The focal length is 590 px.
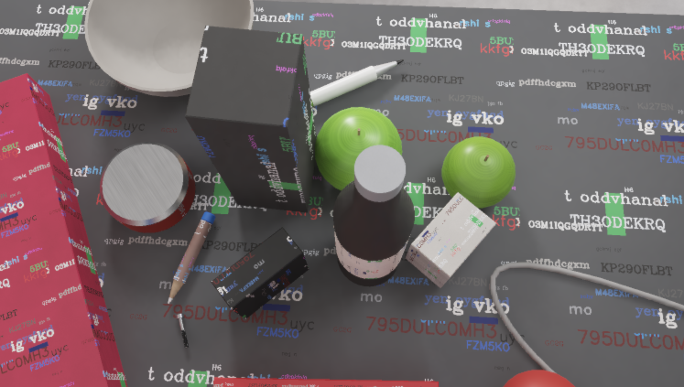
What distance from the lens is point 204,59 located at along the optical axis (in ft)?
1.332

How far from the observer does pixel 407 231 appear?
1.384ft

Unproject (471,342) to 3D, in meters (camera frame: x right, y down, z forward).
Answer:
(0.117, 0.135, 0.536)

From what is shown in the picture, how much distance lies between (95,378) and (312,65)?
36.8 cm

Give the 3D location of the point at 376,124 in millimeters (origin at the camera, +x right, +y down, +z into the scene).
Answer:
(31, -61, 527)

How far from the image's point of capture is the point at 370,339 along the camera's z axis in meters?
0.538

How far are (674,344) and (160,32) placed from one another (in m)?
0.595

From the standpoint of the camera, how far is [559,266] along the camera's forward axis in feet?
1.829

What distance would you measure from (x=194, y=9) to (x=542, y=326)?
19.09 inches

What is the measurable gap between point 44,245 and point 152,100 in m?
0.187

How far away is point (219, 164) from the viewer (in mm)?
474

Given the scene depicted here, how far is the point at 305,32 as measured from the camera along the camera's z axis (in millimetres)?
643

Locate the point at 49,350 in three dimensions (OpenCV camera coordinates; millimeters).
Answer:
(-247, 133, 492)

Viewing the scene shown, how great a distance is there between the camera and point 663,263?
1.829 feet

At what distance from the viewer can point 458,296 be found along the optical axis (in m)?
0.550

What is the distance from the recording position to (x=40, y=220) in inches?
20.80

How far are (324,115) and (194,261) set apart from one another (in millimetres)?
197

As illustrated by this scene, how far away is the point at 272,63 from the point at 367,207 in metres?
0.122
